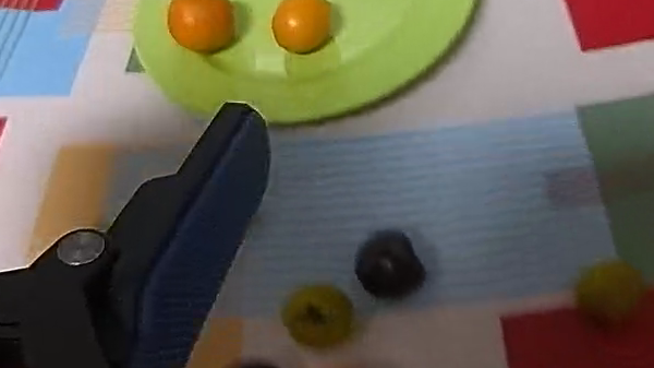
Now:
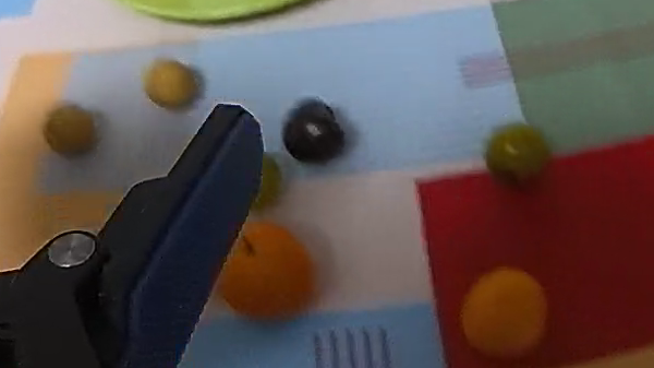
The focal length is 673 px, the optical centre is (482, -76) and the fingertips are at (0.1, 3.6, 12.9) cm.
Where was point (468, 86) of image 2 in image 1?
[554, 208]
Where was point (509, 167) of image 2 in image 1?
[601, 308]
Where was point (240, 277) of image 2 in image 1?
out of view
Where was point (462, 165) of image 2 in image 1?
[549, 299]
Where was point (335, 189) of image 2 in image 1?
[414, 327]
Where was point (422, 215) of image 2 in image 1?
[507, 354]
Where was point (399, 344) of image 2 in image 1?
out of view
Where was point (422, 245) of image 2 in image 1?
out of view
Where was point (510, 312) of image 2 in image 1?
out of view
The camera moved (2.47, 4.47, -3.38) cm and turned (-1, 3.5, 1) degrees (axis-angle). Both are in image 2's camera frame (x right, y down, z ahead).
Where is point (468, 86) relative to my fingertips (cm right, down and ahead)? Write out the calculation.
Match in image 1: (554, 208)
Lens distortion: too large to triangulate
Depth by eye ≈ 32.8 cm
Right of the camera = (x - centre x) · depth / focal length = (468 - 482) · 32.8 / 673 = -0.7 cm
Down from the camera = (y - centre y) · depth / focal length = (86 - (-76)) · 32.8 / 673 = 7.9 cm
From the fingertips = (right, down, depth) - fingertips = (-0.7, 7.9, 32.8) - (0.1, 3.6, 12.9) = (-0.8, 4.3, 19.9) cm
Would closing now pinch that exact spot? no
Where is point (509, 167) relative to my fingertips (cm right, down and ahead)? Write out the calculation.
Match in image 1: (601, 308)
Lens distortion: too large to triangulate
Depth by eye ≈ 26.9 cm
Right of the camera ≈ 1.1 cm
Down from the camera ≈ 10.2 cm
From the fingertips = (right, down, depth) - fingertips = (1.1, 10.2, 26.9) - (0.1, 3.6, 12.9) = (1.0, 6.6, 14.0) cm
Would closing now pinch that exact spot? no
